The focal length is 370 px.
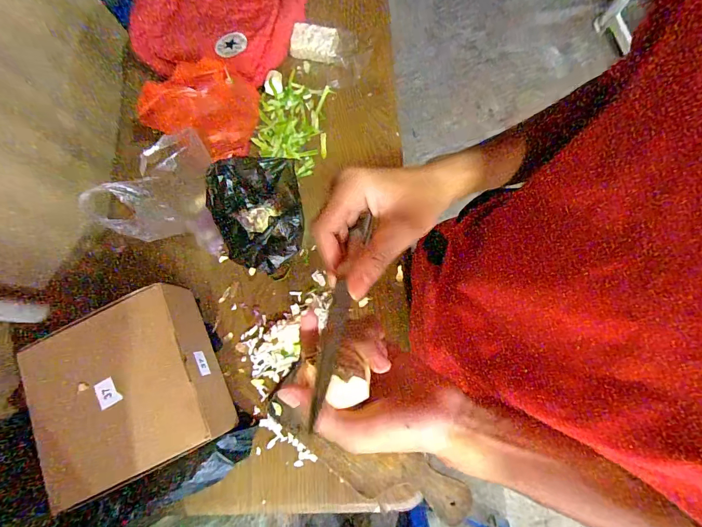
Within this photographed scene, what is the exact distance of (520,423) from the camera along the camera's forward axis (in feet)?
0.871

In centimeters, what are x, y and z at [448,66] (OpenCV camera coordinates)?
(42.0, -84.8, 161.5)

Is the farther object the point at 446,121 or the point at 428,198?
the point at 446,121

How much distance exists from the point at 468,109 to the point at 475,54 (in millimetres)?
249

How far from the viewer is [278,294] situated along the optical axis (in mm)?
700

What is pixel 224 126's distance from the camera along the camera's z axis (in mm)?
704

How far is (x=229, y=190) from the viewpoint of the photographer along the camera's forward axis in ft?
2.169

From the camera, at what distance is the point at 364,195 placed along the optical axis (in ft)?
0.871

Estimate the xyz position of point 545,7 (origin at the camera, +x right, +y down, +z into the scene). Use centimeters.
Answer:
(89.6, -117.6, 172.1)

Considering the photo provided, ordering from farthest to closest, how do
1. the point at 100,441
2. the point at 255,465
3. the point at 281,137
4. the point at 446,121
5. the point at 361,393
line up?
the point at 446,121, the point at 281,137, the point at 255,465, the point at 100,441, the point at 361,393

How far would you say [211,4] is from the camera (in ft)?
2.801

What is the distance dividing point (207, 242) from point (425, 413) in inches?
22.53

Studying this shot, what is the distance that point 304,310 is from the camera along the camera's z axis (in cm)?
67.5

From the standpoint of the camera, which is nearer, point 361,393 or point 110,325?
point 361,393

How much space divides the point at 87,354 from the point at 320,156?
53.7 centimetres

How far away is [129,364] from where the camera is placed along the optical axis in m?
0.581

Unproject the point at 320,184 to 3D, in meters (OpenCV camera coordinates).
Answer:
(-0.064, -0.163, 0.774)

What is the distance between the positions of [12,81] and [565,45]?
1.954 meters

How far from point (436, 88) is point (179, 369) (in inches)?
60.81

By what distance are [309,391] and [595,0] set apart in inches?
89.97

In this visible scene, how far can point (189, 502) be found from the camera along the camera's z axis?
0.590 meters

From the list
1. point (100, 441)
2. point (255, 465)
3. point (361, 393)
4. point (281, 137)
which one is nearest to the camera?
point (361, 393)

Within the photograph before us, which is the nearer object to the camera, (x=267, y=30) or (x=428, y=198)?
(x=428, y=198)
